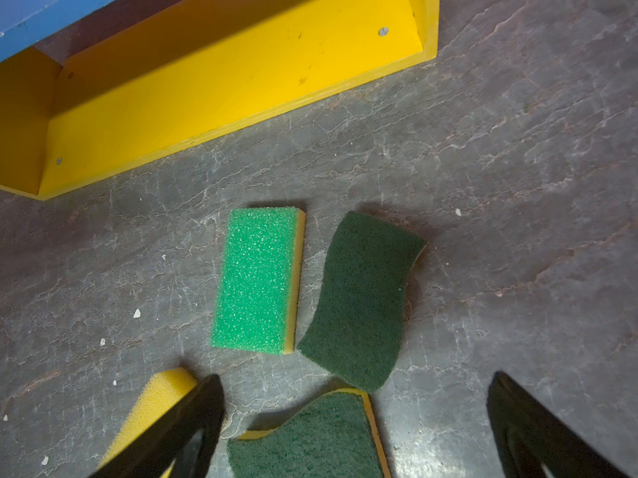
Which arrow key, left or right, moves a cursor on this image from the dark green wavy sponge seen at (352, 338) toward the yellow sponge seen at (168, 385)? left
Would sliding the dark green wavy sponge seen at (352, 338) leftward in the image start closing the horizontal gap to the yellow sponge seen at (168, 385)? yes
